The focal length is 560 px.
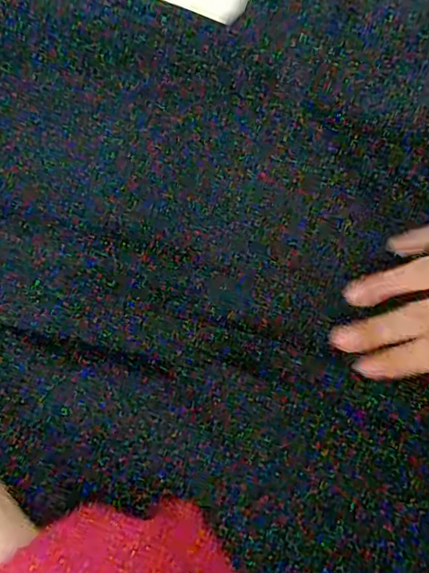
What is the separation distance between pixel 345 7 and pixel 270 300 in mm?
205

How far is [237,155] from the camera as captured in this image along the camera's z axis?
0.392 m

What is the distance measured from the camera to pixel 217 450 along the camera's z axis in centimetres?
33.3

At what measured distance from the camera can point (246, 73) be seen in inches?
15.18

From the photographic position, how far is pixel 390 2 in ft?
1.221

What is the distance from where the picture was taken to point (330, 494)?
1.056 ft

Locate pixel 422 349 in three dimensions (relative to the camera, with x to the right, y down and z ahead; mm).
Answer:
(106, 31, 296)

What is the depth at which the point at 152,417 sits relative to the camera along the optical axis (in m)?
0.336

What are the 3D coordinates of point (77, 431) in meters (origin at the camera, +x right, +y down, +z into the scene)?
(-0.078, 0.080, 0.315)

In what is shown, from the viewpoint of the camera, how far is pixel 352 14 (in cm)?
37.6

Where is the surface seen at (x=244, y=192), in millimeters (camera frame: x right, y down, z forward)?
(20, -66, 390)

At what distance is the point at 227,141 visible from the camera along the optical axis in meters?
0.392

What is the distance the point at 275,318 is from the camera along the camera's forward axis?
36.9 cm
